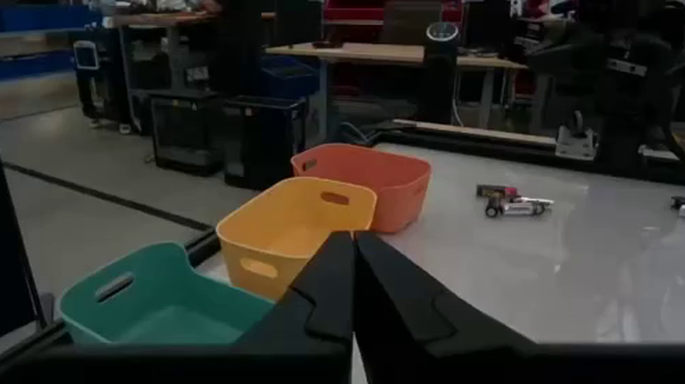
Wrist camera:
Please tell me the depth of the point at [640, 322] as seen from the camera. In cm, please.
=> Looks like 37.1 centimetres.
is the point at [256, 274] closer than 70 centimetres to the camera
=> Yes
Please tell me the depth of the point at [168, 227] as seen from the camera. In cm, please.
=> About 226.7 centimetres from the camera.
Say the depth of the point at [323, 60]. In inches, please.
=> 138.9 inches or so.
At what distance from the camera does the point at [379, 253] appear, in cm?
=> 9.2 centimetres or so.
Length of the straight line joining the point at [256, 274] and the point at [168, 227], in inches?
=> I get 82.5 inches.
